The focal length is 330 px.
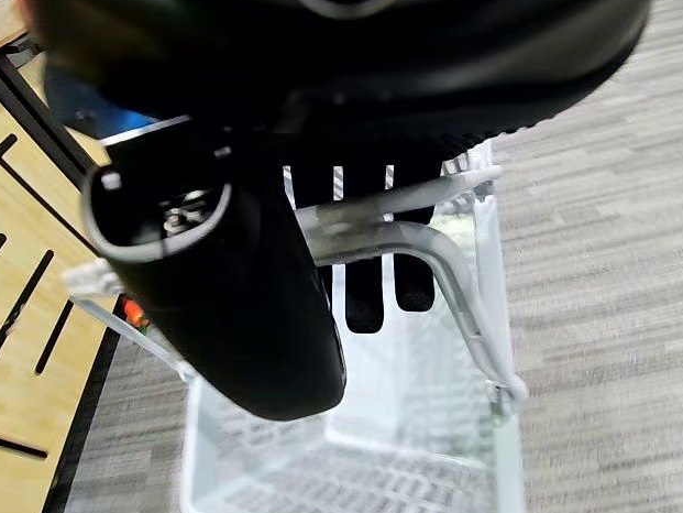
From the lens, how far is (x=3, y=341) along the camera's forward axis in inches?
23.53

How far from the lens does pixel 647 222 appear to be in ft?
2.507

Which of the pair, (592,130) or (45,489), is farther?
(592,130)

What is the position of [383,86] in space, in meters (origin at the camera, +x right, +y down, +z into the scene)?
(0.007, -0.027, 0.054)

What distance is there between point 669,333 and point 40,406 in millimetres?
1186

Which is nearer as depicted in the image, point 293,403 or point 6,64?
point 293,403

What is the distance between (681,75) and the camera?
111.5cm

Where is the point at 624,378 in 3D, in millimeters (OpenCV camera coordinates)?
(484, 209, 565)

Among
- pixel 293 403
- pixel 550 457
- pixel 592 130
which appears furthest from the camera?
pixel 592 130

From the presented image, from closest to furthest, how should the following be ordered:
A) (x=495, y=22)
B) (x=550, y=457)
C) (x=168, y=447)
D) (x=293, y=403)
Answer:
(x=495, y=22) < (x=293, y=403) < (x=550, y=457) < (x=168, y=447)

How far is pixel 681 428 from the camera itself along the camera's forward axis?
0.499m

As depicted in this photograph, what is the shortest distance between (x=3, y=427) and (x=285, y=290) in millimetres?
811

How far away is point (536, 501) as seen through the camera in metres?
0.488

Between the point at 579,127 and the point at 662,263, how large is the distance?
57.2 centimetres

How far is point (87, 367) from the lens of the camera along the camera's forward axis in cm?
74.4

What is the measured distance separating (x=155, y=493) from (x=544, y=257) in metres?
0.976

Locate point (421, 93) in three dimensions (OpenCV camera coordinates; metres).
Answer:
(0.013, -0.027, 0.056)

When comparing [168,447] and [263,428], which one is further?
[168,447]

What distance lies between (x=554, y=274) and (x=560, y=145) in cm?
51.3

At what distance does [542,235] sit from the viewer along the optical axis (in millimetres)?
817

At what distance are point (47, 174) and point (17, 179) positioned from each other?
0.251ft

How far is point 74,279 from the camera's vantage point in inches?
7.92

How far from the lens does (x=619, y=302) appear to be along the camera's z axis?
0.655 meters
